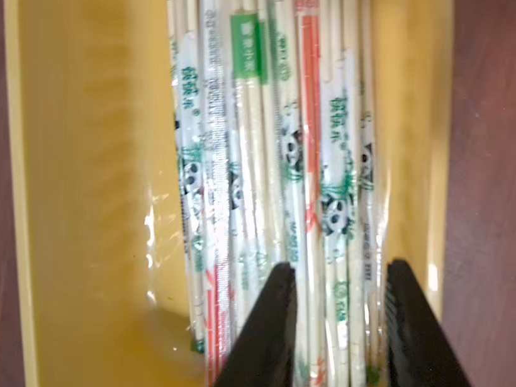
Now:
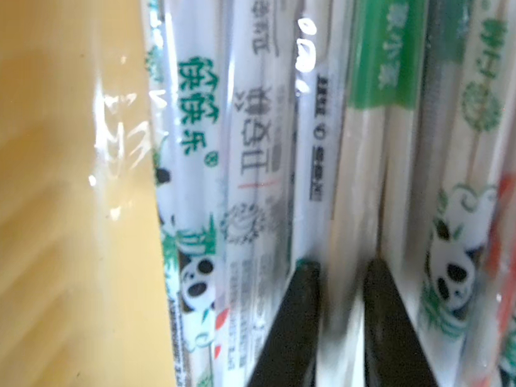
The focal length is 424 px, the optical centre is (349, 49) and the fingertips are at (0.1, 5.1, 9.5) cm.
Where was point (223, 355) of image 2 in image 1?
[204, 216]
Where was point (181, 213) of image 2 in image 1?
[184, 140]
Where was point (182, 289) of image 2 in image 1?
[184, 180]
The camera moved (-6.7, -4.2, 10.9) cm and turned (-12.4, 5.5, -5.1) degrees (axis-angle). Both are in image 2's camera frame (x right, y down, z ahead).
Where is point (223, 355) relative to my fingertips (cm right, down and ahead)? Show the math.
In image 1: (204, 216)
Lens distortion: small
Without the rotation = (204, 216) rotated by (12.4, -5.5, 5.1) degrees = (156, 106)
Disparity in y = 106 − 355 = -249 px
Pixels from centre = 106 − 49 = 57 px
Depth = (focal length × move down − pixels from centre × move ahead) ÷ disparity = (424 × (-4.2) − 57 × 10.9) ÷ (-249) = (-1780.8 − 621.3) ÷ (-249) = -2402.1 ÷ (-249) = 9.6 cm
Right of the camera ≈ -2.9 cm
Down from the camera ≈ 6.5 cm
From the fingertips = (right, down, depth) − fingertips = (-2.9, 6.5, 9.6) − (0.1, 5.1, 9.5) = (-3.0, 1.4, 0.1) cm
If I closed now, would that point be between the fingertips? maybe
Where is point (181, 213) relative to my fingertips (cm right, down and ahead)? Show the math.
In image 1: (184, 140)
Lens distortion: small
Without the rotation = (184, 140) rotated by (12.4, -5.5, 5.1) degrees = (135, 32)
Disparity in y = 32 − 213 = -181 px
Pixels from centre = 32 − 49 = -17 px
Depth = (focal length × move down − pixels from centre × move ahead) ÷ disparity = (424 × (-4.2) − (-17) × 10.9) ÷ (-181) = (-1780.8 − (-185.3)) ÷ (-181) = -1595.5 ÷ (-181) = 8.8 cm
Right of the camera ≈ -3.5 cm
Down from the camera ≈ 3.2 cm
From the fingertips = (right, down, depth) − fingertips = (-3.5, 3.2, 8.8) − (0.1, 5.1, 9.5) = (-3.6, -1.9, -0.7) cm
If I closed now, would that point be between the fingertips? no
